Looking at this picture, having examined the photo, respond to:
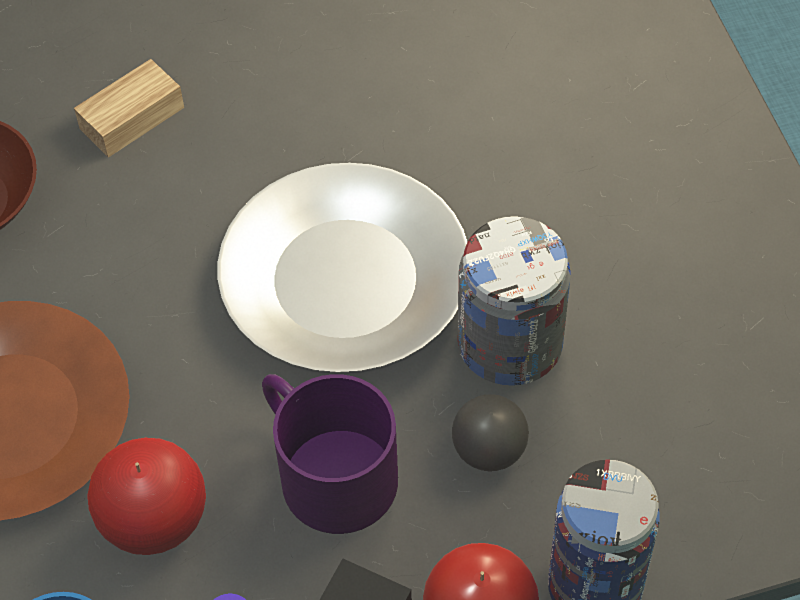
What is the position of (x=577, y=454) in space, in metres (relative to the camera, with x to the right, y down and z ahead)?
(0.133, 0.116, 1.309)

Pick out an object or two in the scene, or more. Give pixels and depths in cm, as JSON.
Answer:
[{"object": "ball", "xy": [490, 432], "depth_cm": 125.9}, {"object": "mug", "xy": [334, 446], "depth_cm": 131.2}]

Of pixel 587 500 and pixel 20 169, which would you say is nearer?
pixel 587 500

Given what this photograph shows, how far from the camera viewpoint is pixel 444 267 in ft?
4.547

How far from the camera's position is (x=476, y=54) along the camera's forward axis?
1.526 meters

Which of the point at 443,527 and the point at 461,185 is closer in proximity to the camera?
the point at 443,527

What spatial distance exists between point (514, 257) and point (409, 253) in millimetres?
162

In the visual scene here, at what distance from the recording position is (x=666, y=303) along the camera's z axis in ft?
4.529

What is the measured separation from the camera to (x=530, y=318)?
125.8 cm

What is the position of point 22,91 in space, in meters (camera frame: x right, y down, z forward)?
(-0.327, -0.181, 1.513)

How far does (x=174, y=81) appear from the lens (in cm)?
148.0

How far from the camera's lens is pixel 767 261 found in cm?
140.1

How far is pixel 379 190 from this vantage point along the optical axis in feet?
4.682

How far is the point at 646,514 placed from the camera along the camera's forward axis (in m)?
1.129

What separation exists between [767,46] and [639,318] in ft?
4.246

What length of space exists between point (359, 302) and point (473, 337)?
12.1 centimetres

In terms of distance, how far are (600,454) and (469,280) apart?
17.1 cm

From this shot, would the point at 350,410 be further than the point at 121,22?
No
